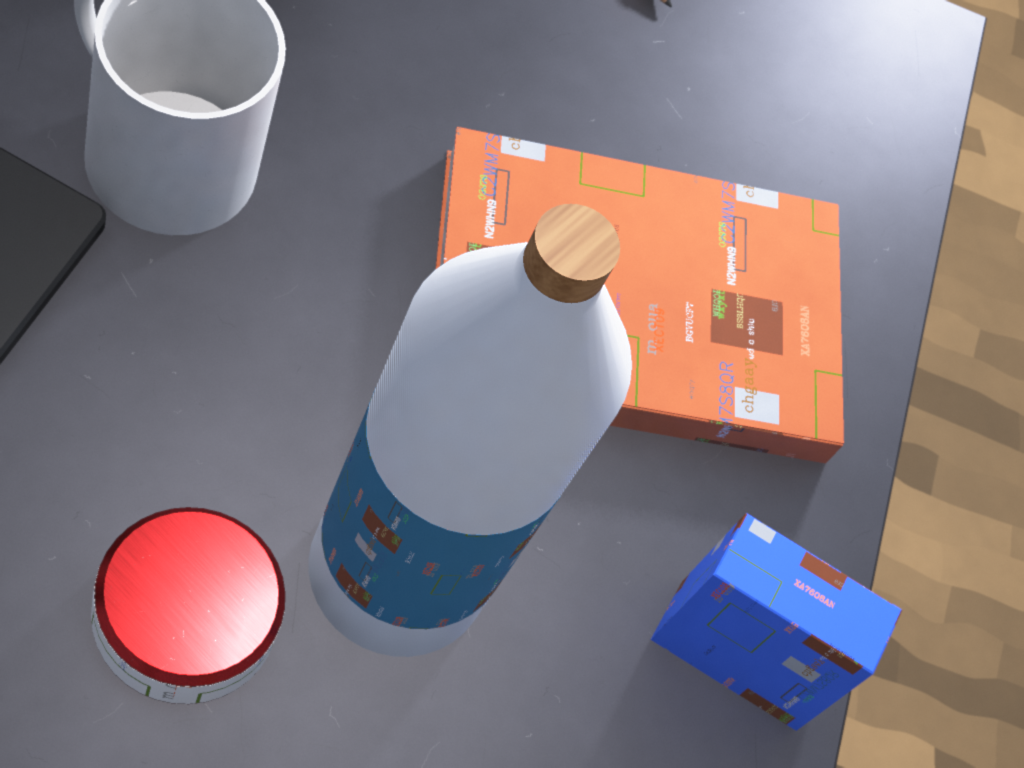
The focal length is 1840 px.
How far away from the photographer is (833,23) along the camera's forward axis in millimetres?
1119

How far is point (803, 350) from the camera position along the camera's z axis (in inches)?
38.43

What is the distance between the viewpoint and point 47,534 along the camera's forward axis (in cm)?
85.3

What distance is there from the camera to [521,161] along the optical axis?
98.5 cm

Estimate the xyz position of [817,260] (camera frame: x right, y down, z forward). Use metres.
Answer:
(0.167, -0.068, 1.005)

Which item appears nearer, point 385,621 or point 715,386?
point 385,621

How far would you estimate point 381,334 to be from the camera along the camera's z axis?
944mm

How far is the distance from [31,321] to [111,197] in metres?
0.079

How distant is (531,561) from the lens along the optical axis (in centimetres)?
90.8

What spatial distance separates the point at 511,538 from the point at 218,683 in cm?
15.9

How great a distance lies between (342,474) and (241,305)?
167mm

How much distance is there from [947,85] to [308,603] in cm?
52.5

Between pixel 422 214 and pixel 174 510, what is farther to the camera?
pixel 422 214

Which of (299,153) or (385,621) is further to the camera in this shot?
(299,153)

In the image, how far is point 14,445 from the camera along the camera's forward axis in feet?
2.847

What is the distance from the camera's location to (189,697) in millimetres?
820

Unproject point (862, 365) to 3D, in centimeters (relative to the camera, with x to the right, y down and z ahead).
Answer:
(19.3, -1.0, 101.1)
